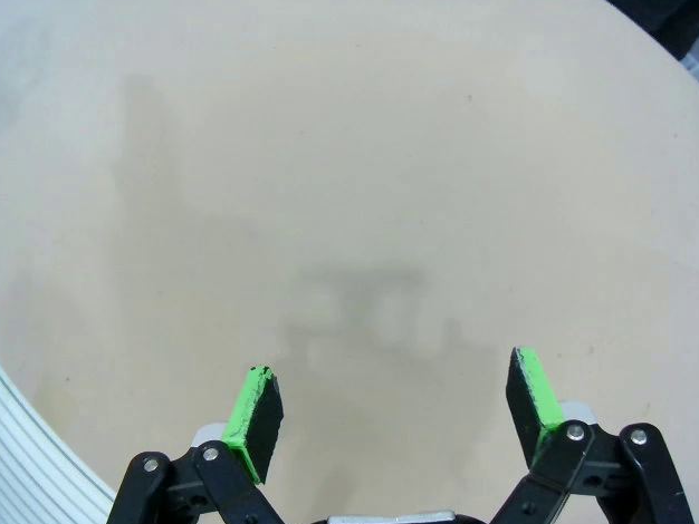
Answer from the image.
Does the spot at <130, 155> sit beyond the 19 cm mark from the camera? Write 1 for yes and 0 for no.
1

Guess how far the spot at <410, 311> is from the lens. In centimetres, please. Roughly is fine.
From where the picture was taken, the spot at <410, 311> is about 26 cm away.

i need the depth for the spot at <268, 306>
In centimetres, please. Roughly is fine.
The distance between the lens and the spot at <268, 306> is 25 cm.

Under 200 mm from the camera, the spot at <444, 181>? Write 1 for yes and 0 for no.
0

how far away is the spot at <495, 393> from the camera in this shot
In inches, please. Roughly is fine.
The spot at <495, 393> appears at a camera distance of 10 in.

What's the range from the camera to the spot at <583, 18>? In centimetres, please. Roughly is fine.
Along the camera's viewing axis, the spot at <583, 18> is 29 cm out.

